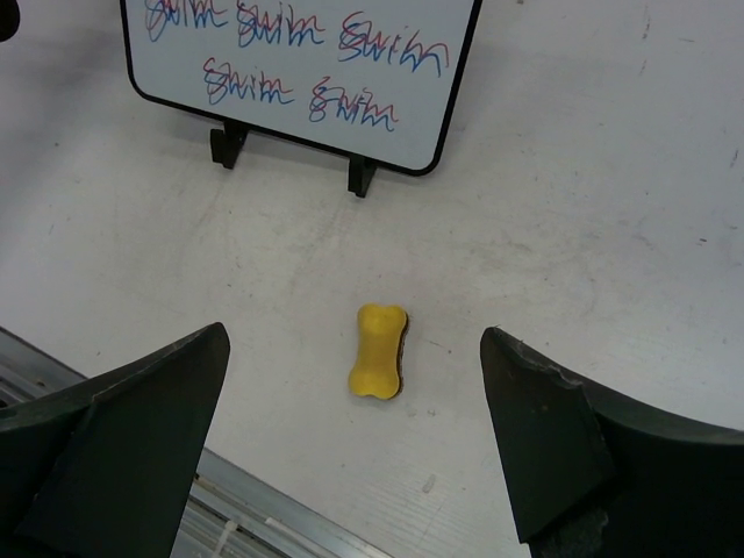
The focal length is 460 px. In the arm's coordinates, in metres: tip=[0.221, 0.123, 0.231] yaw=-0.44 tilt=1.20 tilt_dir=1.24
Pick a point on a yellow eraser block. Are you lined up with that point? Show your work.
Yellow eraser block: at (384, 324)
Going straight down, the gripper lands at: (439, 387)
Gap right in the picture ≈ -0.039 m
Gap up in the picture ≈ 0.047 m
Picture right, in the arm's axes = (cos(yaw), sin(yaw)) = (cos(-0.44), sin(-0.44)) = (0.905, -0.426)
Picture up, in the arm's axes = (-sin(yaw), cos(yaw)) = (0.426, 0.905)
Move = gap right × picture right + gap up × picture up = -0.039 × (0.905, -0.426) + 0.047 × (0.426, 0.905) = (-0.015, 0.059) m
Target = tip + move = (0.221, 0.123) + (-0.015, 0.059) = (0.206, 0.182) m
Distance to move = √((-0.015)² + 0.059²) = 0.061 m
Lined up (within 0.02 m)? 0.061 ≥ 0.02, so no
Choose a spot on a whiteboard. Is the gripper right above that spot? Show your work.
Whiteboard: at (344, 76)
Going straight down, the gripper lands at: (439, 387)
Gap right in the picture ≈ -0.058 m
Gap up in the picture ≈ 0.243 m
Picture right, in the arm's axes = (cos(yaw), sin(yaw)) = (cos(-0.44), sin(-0.44)) = (0.905, -0.426)
Picture up, in the arm's axes = (-sin(yaw), cos(yaw)) = (0.426, 0.905)
Move = gap right × picture right + gap up × picture up = -0.058 × (0.905, -0.426) + 0.243 × (0.426, 0.905) = (0.051, 0.245) m
Target = tip + move = (0.221, 0.123) + (0.051, 0.245) = (0.272, 0.368) m
Distance to move = √(0.051² + 0.245²) = 0.250 m
Lined up (within 0.02 m)? 0.250 ≥ 0.02, so no
